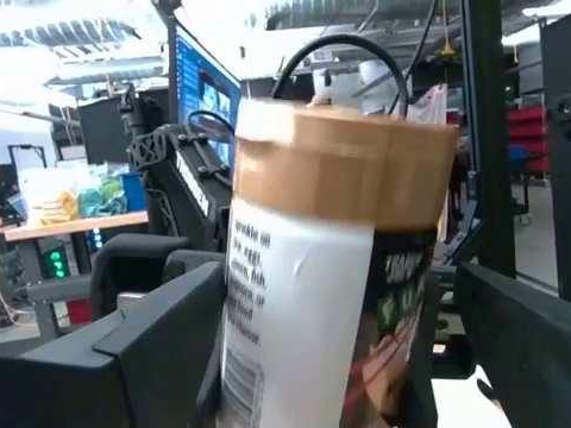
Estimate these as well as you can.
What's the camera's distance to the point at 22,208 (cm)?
208.7
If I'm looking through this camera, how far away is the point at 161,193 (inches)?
19.1
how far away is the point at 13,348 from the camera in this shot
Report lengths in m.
3.064
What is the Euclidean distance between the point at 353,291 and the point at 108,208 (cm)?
227.8
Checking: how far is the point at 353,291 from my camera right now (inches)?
3.3
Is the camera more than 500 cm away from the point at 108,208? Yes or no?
no
